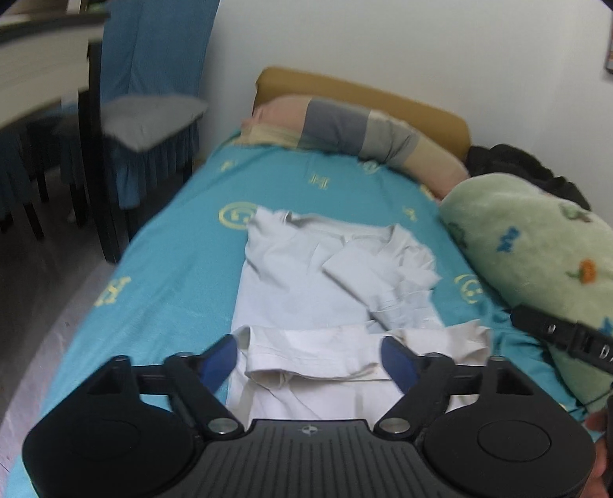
viewer distance to the bed near [181, 263] ... 0.348 metres
closest to lens, the surface at [117, 132] or the surface at [486, 122] ... the surface at [117, 132]
d(the surface at [472, 148], the bed near [181, 263]) ... 1.073 metres
